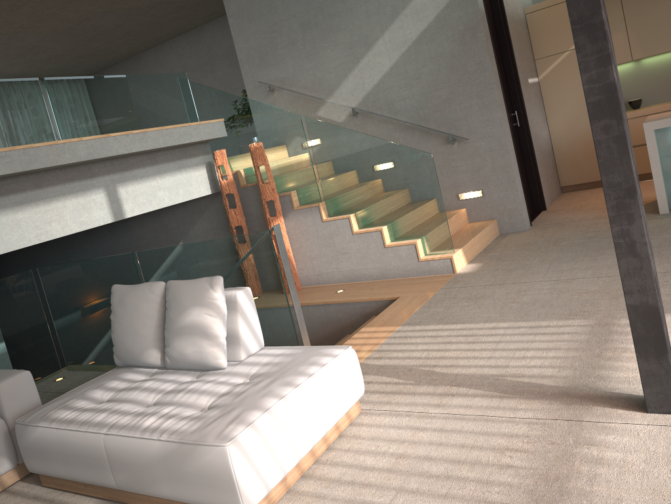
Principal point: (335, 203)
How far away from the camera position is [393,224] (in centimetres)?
563

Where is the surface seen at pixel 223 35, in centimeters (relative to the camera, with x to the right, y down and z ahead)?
(-217, -324, 1122)

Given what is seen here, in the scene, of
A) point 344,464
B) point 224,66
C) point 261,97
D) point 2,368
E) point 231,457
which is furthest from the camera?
point 224,66

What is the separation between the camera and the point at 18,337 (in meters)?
4.98

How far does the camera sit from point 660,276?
3.97 metres

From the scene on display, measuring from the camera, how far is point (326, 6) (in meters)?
6.98

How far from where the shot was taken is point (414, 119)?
6.71 metres

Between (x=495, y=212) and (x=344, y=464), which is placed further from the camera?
(x=495, y=212)

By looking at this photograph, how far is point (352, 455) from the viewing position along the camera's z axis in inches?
106

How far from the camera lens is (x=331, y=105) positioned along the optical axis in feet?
23.8

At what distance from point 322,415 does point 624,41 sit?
678 centimetres

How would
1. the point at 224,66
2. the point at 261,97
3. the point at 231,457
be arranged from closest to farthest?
the point at 231,457 → the point at 261,97 → the point at 224,66

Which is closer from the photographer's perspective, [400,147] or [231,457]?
[231,457]

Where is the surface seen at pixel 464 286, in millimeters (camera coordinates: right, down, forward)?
(1079, 696, 4853)

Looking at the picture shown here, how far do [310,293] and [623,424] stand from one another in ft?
12.4

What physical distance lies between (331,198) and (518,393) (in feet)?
11.0

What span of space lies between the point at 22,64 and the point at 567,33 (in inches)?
382

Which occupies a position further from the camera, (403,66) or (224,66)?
(224,66)

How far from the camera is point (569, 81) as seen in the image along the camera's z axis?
7.66 metres

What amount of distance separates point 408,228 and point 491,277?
0.97 meters

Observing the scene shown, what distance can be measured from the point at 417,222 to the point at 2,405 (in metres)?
3.60

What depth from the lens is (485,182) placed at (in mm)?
6440

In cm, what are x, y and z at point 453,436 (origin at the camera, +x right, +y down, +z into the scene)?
(54, 106, 263)
